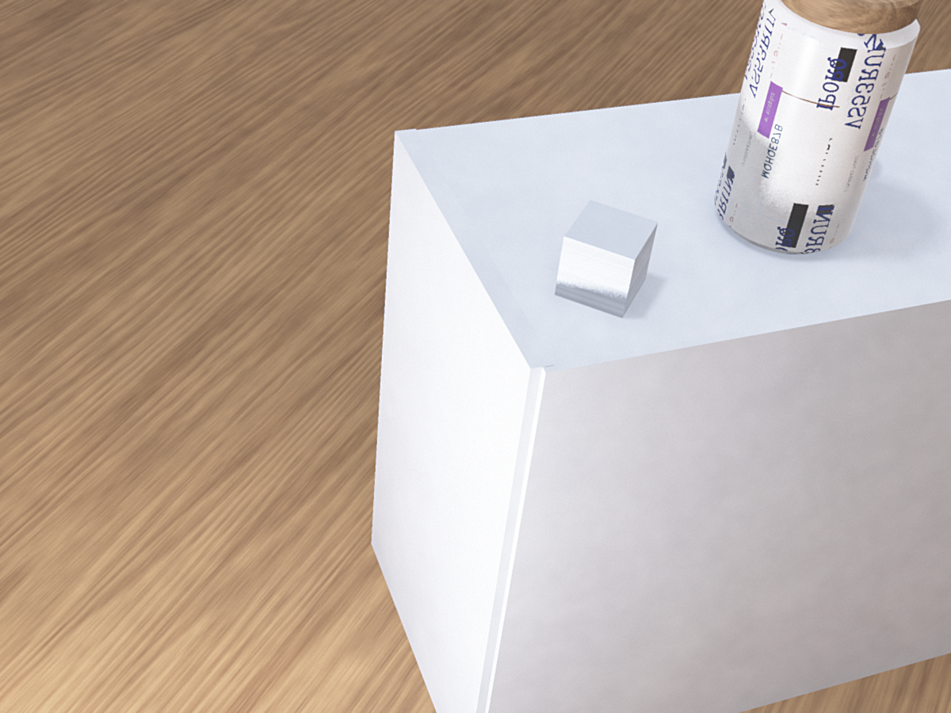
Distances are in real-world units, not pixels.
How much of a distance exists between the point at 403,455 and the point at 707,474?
21.5 cm

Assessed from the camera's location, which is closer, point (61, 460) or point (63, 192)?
point (61, 460)

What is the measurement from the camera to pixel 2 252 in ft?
3.779

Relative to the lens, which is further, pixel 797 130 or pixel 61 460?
pixel 61 460

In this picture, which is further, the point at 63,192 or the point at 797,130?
the point at 63,192

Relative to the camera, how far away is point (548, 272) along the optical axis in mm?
634

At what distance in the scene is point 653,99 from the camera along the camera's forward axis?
1455 mm

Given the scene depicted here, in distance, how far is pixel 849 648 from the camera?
857mm

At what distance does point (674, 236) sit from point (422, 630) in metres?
0.324

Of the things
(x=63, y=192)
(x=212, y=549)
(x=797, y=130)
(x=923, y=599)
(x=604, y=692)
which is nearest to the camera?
(x=797, y=130)

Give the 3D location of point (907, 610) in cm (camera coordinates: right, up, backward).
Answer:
(27.9, -16.4, -85.0)

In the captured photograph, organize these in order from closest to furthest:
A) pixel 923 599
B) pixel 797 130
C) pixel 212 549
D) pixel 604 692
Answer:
1. pixel 797 130
2. pixel 604 692
3. pixel 923 599
4. pixel 212 549

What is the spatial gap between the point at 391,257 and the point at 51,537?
13.57 inches

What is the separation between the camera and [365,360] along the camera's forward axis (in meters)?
1.089

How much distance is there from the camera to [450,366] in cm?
69.1

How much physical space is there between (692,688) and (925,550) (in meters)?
0.166

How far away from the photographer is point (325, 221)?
4.033 feet

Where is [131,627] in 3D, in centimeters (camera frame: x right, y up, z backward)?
(-22.8, -17.9, -86.9)

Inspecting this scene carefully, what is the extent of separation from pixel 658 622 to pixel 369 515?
0.280 m

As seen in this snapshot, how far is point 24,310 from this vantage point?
43.17 inches

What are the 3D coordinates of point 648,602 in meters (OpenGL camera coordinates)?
(0.097, -0.137, -0.734)

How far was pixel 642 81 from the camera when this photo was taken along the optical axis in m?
1.482

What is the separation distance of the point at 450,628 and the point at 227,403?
0.339 m
